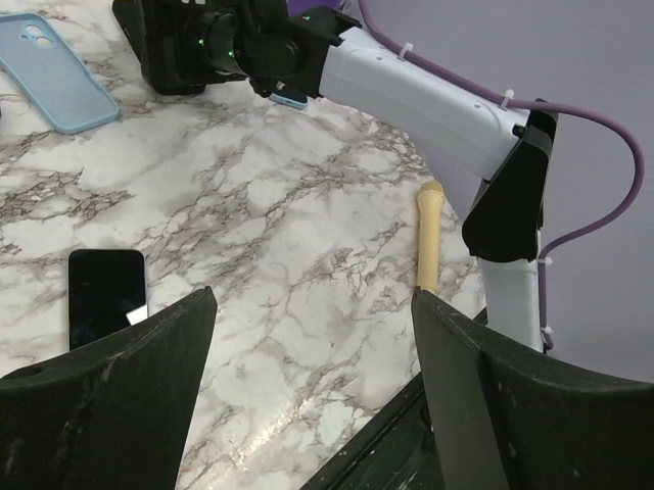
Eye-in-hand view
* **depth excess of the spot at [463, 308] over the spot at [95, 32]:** 0.192 m
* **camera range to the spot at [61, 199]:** 0.412 m
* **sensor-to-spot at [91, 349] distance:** 0.091 m
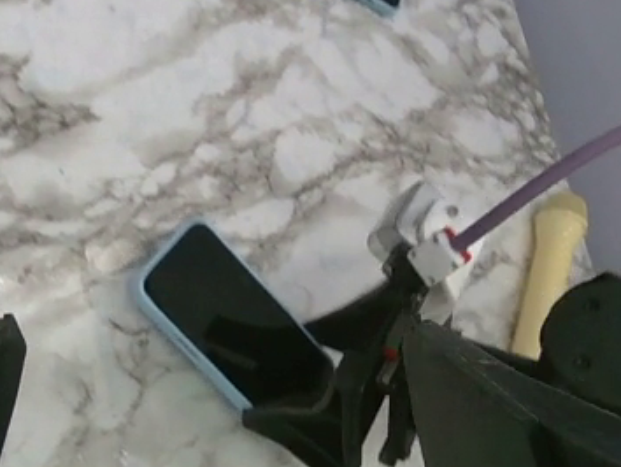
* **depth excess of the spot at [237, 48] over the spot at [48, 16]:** 0.099 m
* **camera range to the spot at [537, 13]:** 0.838 m
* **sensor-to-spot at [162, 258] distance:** 0.415 m
